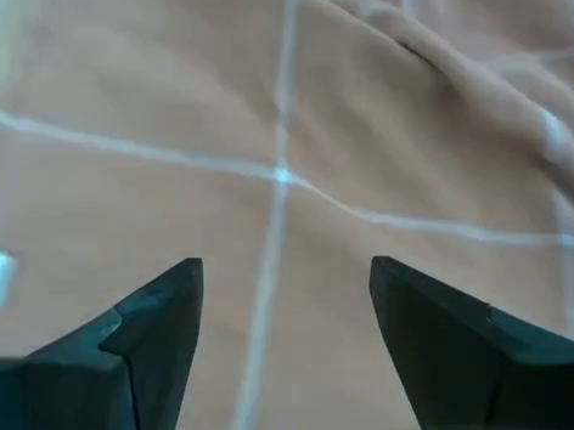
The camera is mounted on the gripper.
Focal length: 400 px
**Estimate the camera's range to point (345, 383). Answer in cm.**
Maybe 20.3 cm.

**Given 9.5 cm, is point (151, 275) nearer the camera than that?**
no

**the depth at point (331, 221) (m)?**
Roughly 0.227 m from the viewpoint.

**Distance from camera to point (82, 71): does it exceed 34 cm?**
no

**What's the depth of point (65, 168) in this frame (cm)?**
Somewhere near 20.4 cm.

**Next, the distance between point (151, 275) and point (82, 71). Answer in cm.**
13.0 cm or so.

